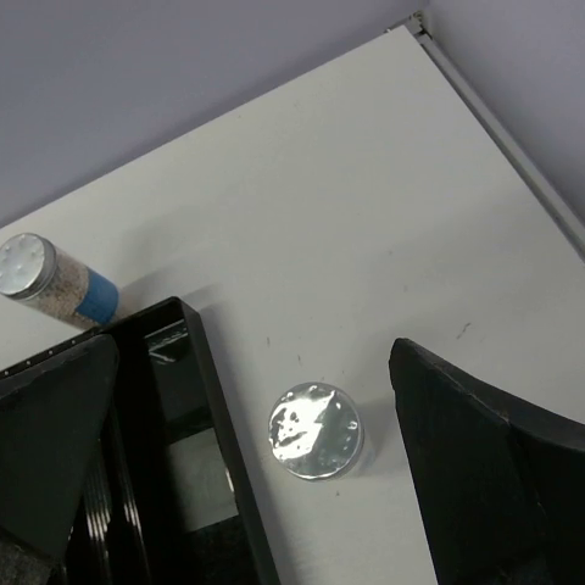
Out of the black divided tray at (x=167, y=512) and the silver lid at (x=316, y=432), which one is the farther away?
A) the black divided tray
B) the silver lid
A)

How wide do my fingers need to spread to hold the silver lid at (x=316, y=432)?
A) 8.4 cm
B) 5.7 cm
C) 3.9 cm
B)

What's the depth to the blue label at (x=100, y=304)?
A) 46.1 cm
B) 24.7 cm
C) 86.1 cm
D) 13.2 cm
A)

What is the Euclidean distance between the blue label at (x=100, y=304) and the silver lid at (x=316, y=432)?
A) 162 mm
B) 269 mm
B)

